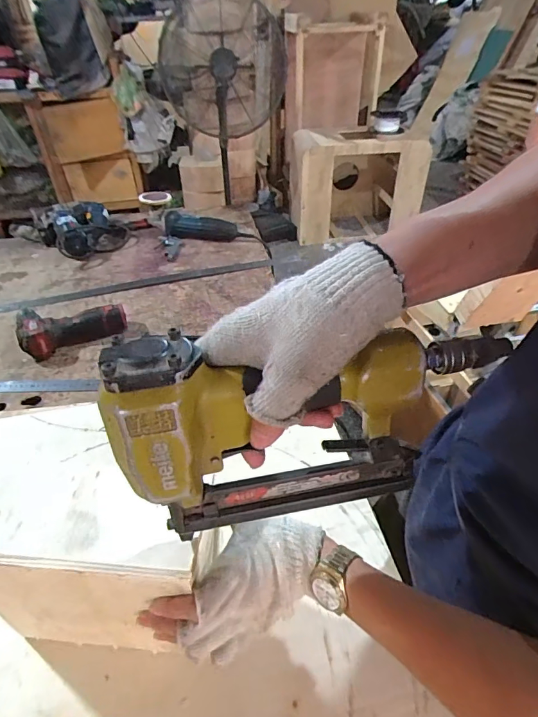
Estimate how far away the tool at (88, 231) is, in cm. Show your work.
Opposite edges: (40, 237), (126, 225)
Real size across the line of sight ≈ 24.1 cm
Apparent size = √((126 − 40)² + (237 − 225)²) = 87 px
Focal length ≈ 430 px
Distance = focal length × real size ÷ apparent size = 430 × 24.1 ÷ 87 = 119.1 cm
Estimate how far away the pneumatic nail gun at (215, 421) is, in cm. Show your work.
Opposite edges: (98, 363), (512, 352)
Real size across the line of sight ≈ 29.7 cm
Apparent size = √((512 − 98)² + (363 − 352)²) = 414 px
Distance = focal length × real size ÷ apparent size = 430 × 29.7 ÷ 414 = 30.8 cm
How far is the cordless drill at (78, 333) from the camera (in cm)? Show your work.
Opposite edges: (16, 335), (127, 328)
Real size across the line of sight ≈ 23.0 cm
Apparent size = √((127 − 16)² + (335 − 328)²) = 111 px
Distance = focal length × real size ÷ apparent size = 430 × 23.0 ÷ 111 = 89.1 cm
